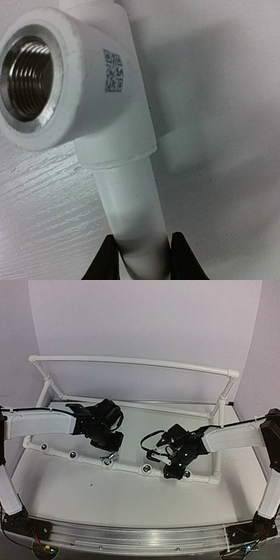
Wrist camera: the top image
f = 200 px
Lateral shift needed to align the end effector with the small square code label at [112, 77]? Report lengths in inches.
0.4 in to the left
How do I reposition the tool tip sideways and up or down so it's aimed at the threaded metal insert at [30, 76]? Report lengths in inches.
1.4 in to the left, then 3.2 in up
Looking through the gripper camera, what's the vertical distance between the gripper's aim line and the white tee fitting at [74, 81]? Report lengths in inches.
3.2 in up
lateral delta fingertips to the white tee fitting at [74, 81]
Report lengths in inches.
0.7 in to the left
